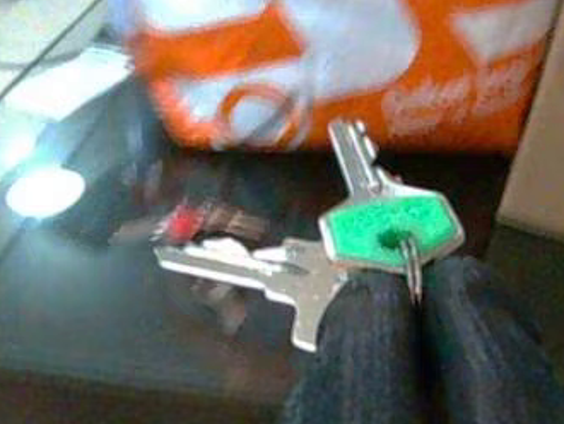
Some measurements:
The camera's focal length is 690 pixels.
camera-to-spot at 231,306 distance: 377mm
the dark glossy table at 65,320 distance from viewpoint: 372mm
distance the spot at 125,378 to the spot at 125,303: 49mm
